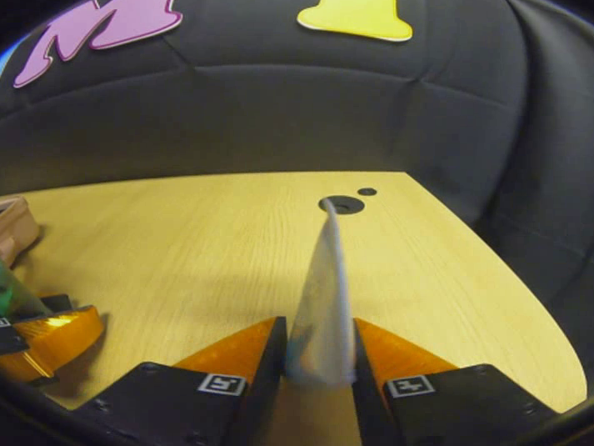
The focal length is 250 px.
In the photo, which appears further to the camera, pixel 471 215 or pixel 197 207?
pixel 471 215

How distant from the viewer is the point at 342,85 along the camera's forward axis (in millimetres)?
351

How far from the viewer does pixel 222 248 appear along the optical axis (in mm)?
280

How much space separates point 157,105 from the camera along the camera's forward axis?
35.3 centimetres

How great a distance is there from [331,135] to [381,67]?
176 mm

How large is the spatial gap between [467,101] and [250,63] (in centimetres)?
40.7

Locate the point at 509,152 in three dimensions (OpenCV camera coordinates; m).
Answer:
(0.506, -0.206, 0.408)

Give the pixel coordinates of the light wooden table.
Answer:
[180,250]

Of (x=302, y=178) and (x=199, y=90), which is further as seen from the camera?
(x=302, y=178)

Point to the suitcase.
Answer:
[0,224]

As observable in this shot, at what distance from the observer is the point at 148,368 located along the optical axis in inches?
2.60

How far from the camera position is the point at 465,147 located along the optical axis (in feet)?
1.38

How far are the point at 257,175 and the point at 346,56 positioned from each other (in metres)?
0.30

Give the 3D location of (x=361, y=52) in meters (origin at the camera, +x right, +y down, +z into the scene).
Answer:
(0.096, -0.314, 0.297)

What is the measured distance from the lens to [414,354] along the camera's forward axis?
3.52 inches

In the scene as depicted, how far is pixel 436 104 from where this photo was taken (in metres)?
0.36

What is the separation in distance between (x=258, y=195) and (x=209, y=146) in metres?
0.16

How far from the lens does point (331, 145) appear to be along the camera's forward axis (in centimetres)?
44.4

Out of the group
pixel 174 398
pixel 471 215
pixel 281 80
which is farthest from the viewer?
pixel 471 215
